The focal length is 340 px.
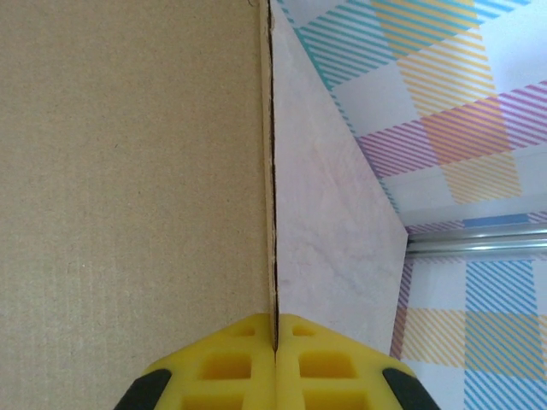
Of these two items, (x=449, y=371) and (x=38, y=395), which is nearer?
(x=38, y=395)

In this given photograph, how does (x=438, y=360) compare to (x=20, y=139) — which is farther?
(x=438, y=360)

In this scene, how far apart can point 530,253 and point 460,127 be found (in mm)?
244

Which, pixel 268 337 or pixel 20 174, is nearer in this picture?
pixel 268 337

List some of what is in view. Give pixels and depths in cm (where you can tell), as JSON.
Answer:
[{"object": "silver metal rail", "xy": [479, 243], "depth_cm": 54.8}, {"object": "panel", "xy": [128, 171]}]

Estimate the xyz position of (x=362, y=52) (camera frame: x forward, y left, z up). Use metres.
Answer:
(0.404, -0.113, 0.186)

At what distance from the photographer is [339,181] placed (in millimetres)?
417

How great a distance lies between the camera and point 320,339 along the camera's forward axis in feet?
0.246

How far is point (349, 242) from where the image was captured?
1.354 ft

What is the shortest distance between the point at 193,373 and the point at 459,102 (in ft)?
1.494

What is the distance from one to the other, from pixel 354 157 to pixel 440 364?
326mm

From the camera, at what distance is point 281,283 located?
12.08 inches

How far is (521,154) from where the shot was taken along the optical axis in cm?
43.4

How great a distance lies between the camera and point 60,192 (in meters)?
0.167

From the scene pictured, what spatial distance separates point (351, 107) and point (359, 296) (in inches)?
10.02

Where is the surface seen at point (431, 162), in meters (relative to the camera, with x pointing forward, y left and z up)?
(0.491, -0.238, 0.064)

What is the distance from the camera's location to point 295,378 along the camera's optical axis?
0.199 ft

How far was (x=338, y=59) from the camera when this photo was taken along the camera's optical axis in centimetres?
42.1
